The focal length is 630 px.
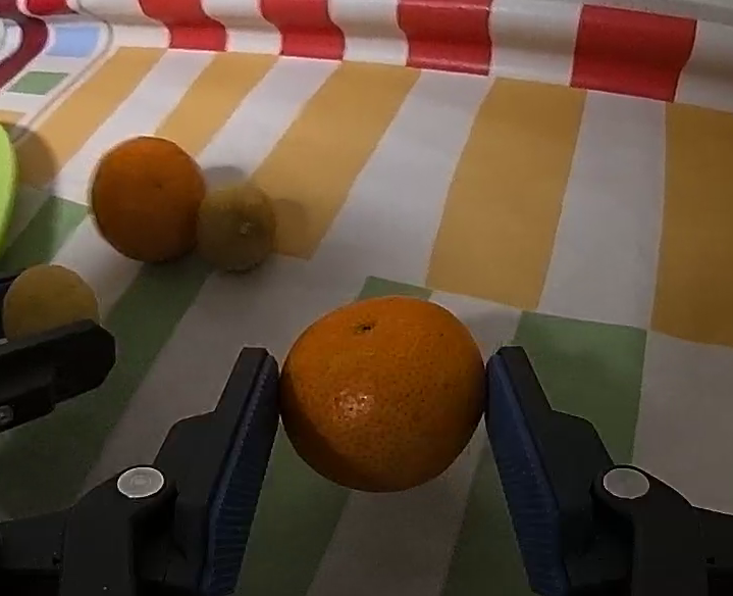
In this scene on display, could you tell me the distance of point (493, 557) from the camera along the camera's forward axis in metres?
0.139

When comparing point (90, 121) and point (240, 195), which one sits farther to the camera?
point (90, 121)

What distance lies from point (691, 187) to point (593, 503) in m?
0.157

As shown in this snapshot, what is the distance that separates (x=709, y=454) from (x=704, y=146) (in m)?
0.121

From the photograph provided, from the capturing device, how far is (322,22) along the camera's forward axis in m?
0.251

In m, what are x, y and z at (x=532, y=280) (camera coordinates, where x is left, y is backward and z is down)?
(-0.050, -0.184, -0.005)

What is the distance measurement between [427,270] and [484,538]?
84 millimetres

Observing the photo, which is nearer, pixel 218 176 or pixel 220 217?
pixel 220 217

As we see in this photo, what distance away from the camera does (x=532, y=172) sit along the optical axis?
8.28 inches

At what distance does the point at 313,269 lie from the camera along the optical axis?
19.9 centimetres

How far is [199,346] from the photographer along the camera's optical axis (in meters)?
0.187

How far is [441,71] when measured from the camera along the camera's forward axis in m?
0.252

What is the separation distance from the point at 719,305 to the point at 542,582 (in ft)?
0.411

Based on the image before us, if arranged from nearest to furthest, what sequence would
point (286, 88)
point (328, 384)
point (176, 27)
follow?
1. point (328, 384)
2. point (286, 88)
3. point (176, 27)

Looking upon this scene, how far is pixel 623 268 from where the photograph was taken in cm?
18.1

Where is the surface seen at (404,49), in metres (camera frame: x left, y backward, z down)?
(-0.016, -0.253, -0.106)

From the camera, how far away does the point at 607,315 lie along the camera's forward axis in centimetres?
17.2

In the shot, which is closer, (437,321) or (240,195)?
(437,321)

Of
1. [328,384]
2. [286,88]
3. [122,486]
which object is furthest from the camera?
[286,88]

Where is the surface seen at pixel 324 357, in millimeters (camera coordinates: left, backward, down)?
(8, -115, 11)

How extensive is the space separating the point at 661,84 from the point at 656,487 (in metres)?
0.193

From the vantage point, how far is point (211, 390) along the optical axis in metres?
0.177
